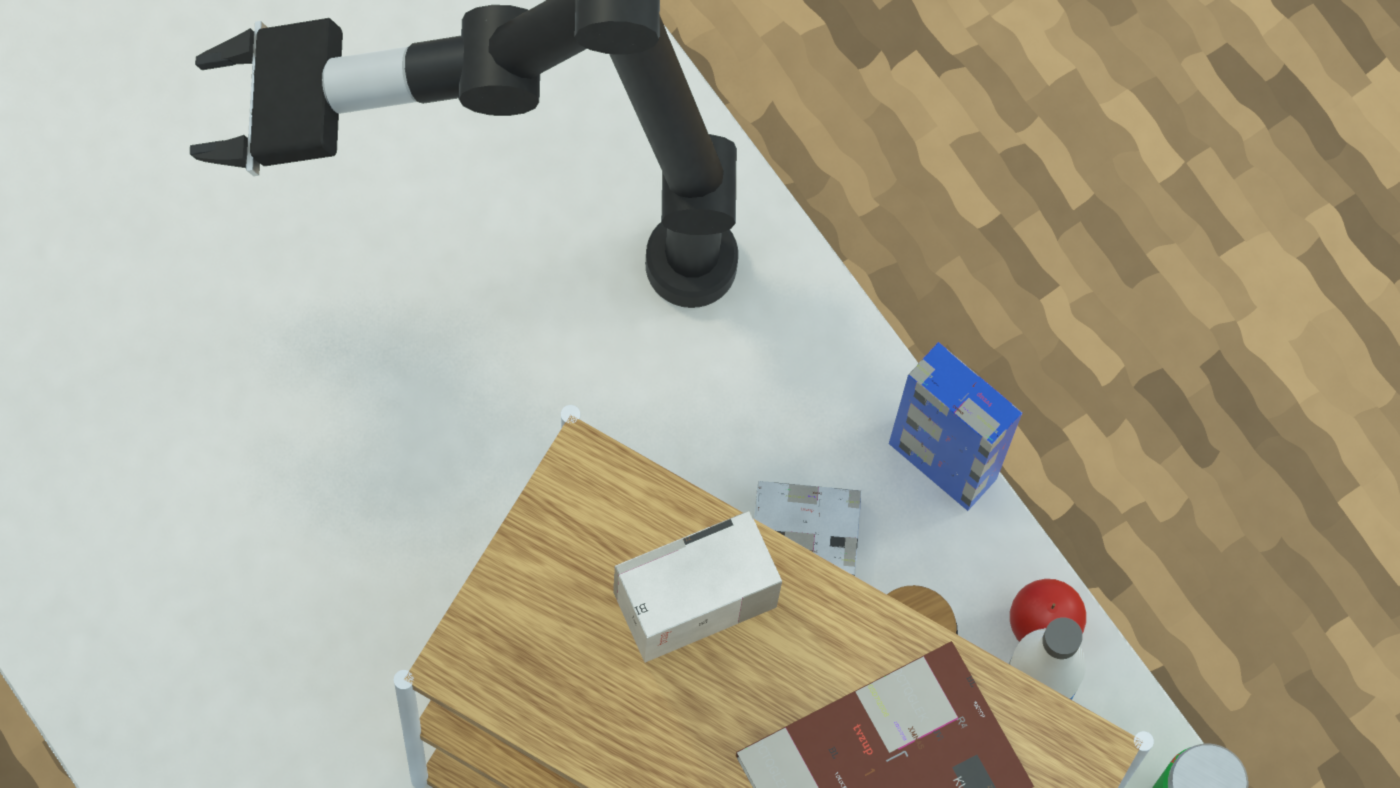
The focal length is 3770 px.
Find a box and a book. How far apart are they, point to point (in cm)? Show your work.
Box: pixel (697, 586), depth ≈ 277.9 cm
Book: pixel (894, 736), depth ≈ 281.2 cm
Difference in the image plane ≈ 18.6 cm
Depth difference = 281.2 − 277.9 = 3.3 cm
Straight-line distance = √(difference in the image plane² + depth difference²) = √(18.6² + 3.3²) = 18.9 cm
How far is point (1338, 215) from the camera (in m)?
4.036
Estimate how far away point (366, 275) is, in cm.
330.0
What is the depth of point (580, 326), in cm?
329.3
